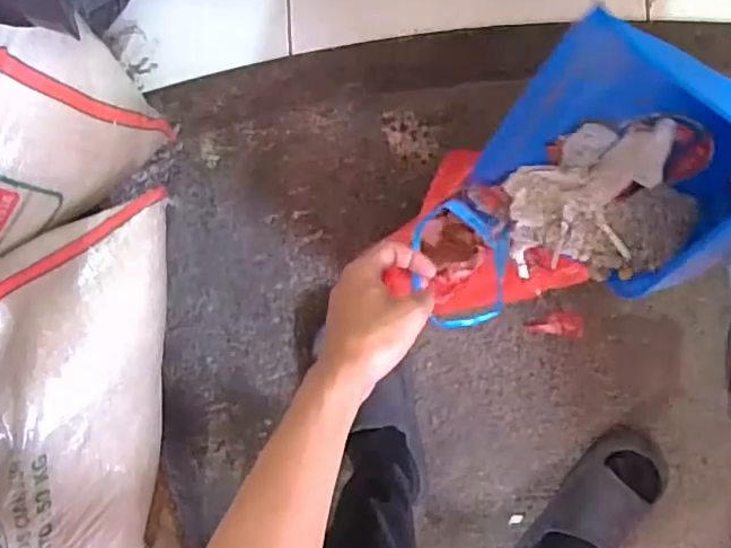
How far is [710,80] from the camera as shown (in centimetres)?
48.5

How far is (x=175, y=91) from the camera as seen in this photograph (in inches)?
33.10

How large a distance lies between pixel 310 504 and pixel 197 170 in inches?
23.54

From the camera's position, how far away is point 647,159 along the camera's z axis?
55.6 cm

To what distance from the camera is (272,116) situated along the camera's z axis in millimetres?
849

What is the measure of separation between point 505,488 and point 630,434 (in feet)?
0.63

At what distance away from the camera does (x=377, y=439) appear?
0.82 meters

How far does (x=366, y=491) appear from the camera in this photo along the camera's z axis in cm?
78.2

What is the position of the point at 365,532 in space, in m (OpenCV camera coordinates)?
(-0.008, 0.281, 0.736)

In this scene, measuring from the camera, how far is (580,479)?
33.30 inches

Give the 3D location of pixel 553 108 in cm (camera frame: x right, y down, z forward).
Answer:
(14.5, -13.9, 55.0)

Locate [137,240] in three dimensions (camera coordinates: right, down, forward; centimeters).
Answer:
(-24.2, -4.5, 70.5)

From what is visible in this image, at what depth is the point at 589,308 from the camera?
83.4 cm

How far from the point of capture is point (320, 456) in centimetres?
40.6
